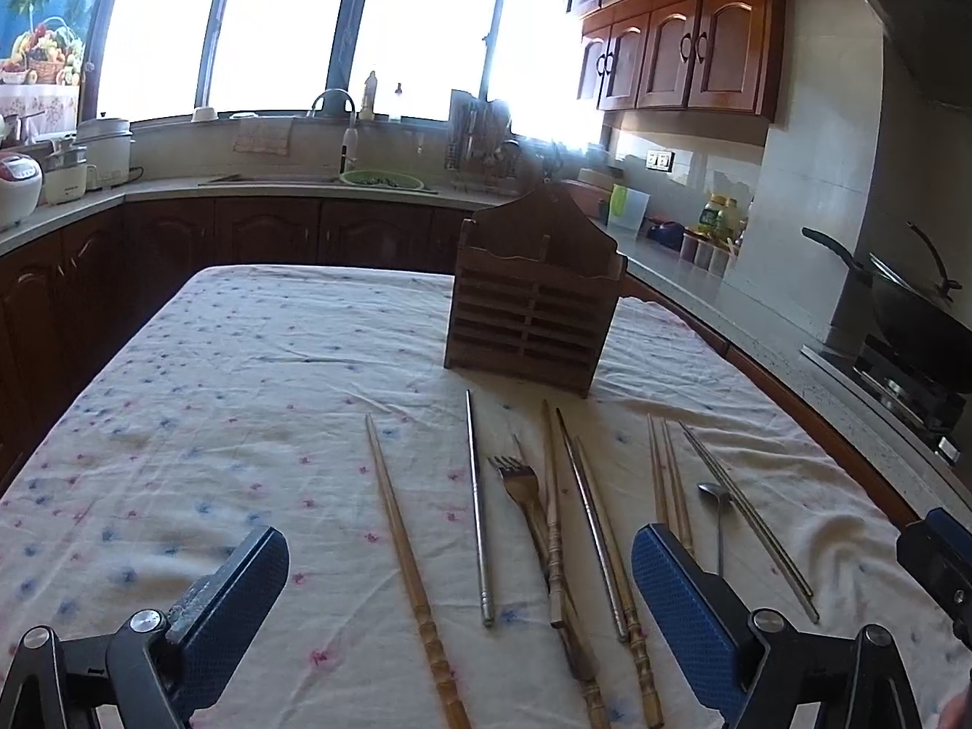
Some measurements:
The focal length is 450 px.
Would you mind estimating how wide the brown wooden utensil holder at (540, 275) is in centimetres? Just the number. 14.3
The white flowered cloth at (225, 422) or the brown wooden utensil holder at (540, 275): which one is nearer the camera? white flowered cloth
How far back from the lens is the long metal spoon at (714, 491) in centimetres? Just the number. 30.4
